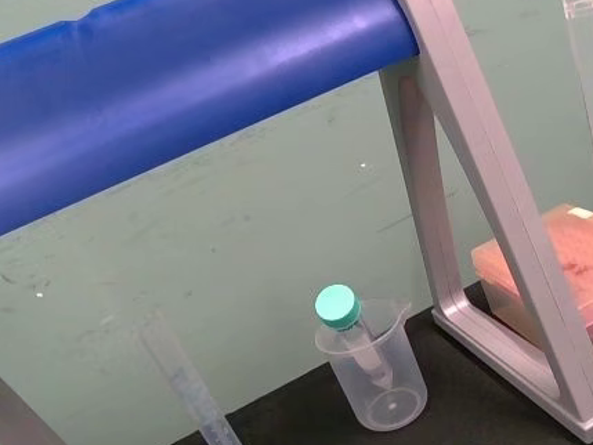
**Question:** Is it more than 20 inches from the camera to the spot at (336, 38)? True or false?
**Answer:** false

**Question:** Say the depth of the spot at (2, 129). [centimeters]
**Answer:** 24.9 centimeters

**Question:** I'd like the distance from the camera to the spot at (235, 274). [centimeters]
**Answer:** 69.0 centimeters

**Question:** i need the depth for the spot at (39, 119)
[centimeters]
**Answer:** 24.9 centimeters

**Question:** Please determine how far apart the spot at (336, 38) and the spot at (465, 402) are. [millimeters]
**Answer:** 220 millimeters

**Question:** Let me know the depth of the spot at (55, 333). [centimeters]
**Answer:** 68.4 centimeters

